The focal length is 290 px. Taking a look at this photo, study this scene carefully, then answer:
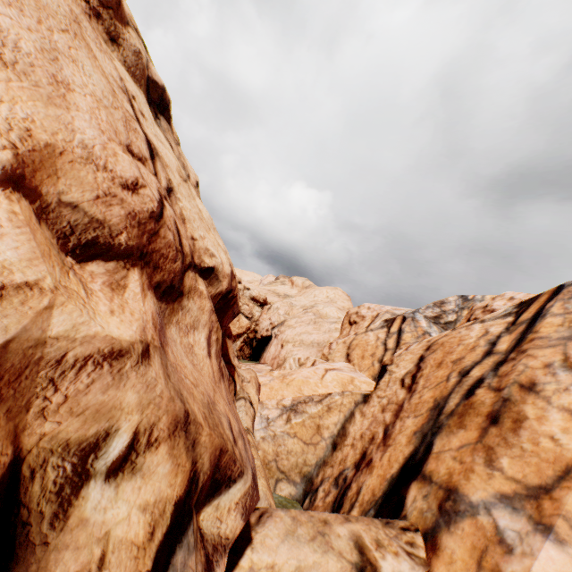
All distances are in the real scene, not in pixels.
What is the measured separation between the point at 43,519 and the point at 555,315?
11.2m

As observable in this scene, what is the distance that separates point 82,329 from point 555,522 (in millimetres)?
7142

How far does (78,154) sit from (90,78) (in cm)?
178

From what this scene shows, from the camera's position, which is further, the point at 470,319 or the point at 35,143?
the point at 470,319

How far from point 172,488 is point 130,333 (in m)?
1.96

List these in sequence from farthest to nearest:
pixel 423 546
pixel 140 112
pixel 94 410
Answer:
pixel 140 112
pixel 423 546
pixel 94 410

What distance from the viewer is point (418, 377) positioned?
12.5 metres

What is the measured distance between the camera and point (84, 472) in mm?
2562

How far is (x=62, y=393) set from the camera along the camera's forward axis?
247 centimetres

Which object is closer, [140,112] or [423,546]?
[423,546]

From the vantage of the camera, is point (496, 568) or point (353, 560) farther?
point (353, 560)

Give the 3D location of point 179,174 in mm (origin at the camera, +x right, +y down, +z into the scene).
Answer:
(-2872, -2992, 7691)

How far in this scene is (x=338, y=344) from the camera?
92.0 feet

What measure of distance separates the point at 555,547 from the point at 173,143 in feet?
41.9

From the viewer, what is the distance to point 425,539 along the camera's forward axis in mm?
5844

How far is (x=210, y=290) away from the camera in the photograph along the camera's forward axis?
24.2 ft

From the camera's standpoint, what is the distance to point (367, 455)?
36.4 ft

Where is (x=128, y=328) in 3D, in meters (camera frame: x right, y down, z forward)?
(-1.77, 0.48, 3.22)

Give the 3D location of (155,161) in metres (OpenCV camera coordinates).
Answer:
(-2.74, -2.61, 5.99)

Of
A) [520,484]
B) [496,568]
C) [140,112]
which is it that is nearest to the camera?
[496,568]

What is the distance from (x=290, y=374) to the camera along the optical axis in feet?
77.6

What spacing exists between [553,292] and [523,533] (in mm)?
7573

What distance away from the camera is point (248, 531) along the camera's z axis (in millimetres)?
6527
